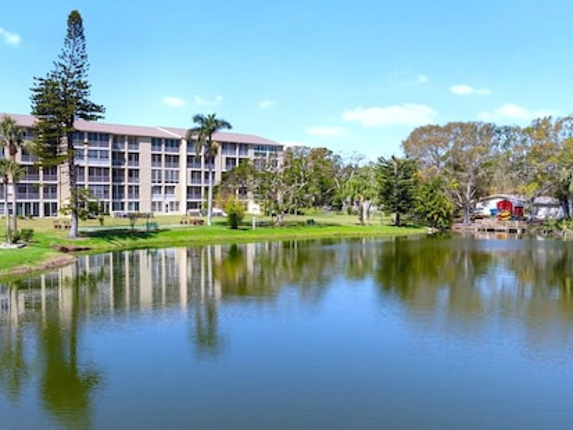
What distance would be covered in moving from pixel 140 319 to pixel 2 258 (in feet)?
64.6

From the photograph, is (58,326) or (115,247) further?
(115,247)

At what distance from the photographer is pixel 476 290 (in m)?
36.4

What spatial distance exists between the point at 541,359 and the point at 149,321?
15346 mm

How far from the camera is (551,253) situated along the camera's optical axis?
6071 centimetres

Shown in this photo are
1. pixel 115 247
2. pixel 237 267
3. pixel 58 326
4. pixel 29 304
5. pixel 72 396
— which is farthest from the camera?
pixel 115 247

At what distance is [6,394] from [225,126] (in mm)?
65201

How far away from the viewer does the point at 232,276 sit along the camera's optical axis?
4162 cm

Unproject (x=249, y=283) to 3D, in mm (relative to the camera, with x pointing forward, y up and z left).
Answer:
(38556, -4306, 2366)

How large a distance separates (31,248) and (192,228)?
27.3 metres

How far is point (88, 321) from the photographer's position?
85.5ft

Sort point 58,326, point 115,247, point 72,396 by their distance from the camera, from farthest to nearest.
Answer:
point 115,247, point 58,326, point 72,396

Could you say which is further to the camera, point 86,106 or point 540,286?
point 86,106

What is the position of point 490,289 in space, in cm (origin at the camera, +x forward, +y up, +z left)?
(3705, -436, -1178)

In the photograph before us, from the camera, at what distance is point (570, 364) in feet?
68.2

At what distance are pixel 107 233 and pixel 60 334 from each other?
1565 inches

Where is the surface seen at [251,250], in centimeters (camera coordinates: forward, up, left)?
(6189, -357, 352)

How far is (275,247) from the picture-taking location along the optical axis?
65.4 m

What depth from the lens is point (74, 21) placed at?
5933cm

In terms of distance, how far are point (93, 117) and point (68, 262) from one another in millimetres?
20111

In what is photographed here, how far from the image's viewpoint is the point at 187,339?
76.5ft

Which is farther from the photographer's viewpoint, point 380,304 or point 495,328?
point 380,304

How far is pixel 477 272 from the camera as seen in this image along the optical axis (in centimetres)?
4528
